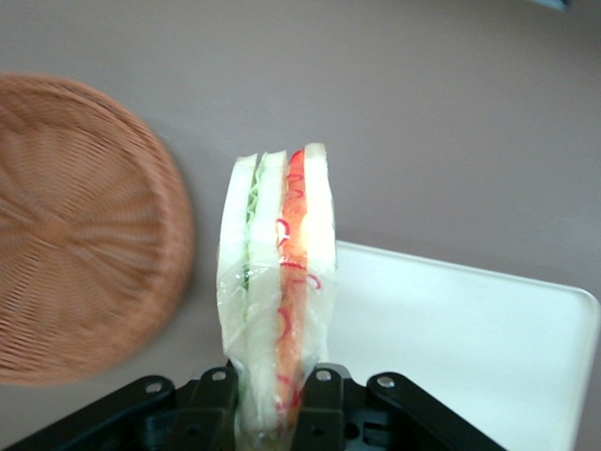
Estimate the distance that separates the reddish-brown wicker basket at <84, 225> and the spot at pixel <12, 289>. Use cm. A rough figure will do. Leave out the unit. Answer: 10
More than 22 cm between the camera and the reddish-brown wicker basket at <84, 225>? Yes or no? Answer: yes
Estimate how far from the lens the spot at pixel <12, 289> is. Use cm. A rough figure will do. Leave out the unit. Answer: 38
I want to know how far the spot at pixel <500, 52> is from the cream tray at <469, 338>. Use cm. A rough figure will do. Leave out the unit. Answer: 35
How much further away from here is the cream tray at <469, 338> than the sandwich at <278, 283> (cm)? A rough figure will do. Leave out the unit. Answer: 31
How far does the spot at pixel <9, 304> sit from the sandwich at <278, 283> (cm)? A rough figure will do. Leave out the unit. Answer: 39
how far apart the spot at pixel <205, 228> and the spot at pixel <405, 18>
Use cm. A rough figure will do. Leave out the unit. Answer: 34
